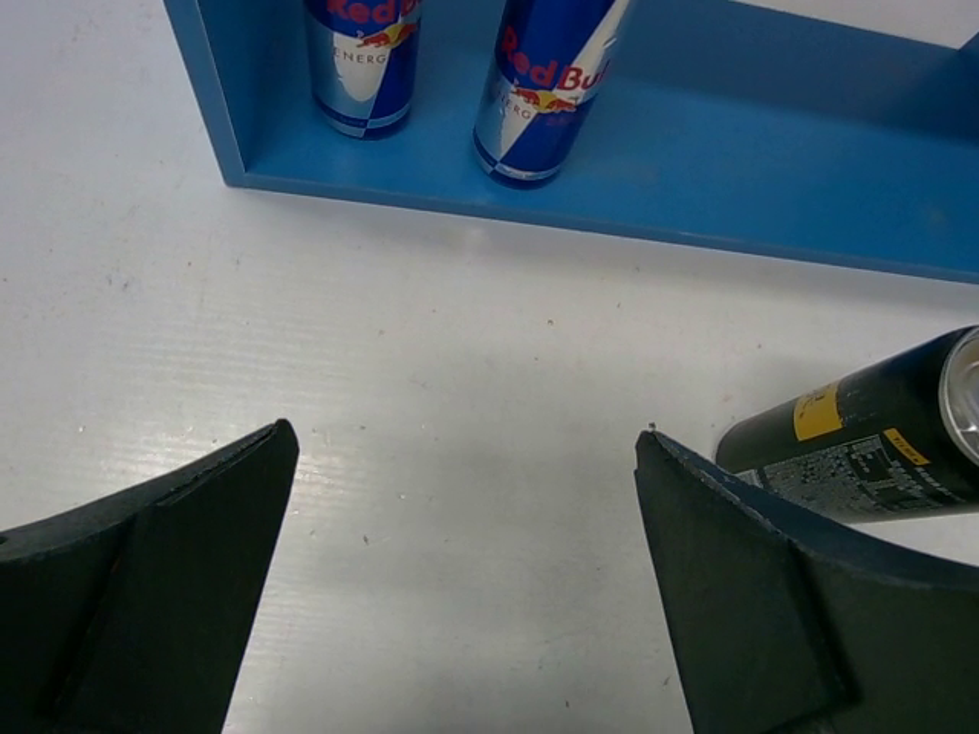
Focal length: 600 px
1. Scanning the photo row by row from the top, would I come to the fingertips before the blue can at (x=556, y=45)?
No.
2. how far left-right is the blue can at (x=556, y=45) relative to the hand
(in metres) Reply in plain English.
0.031m to the right, approximately.
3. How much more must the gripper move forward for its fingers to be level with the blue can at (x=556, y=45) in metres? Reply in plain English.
The blue can at (x=556, y=45) is 0.169m ahead.
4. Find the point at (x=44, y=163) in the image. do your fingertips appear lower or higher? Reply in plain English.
The fingertips are lower in the image.
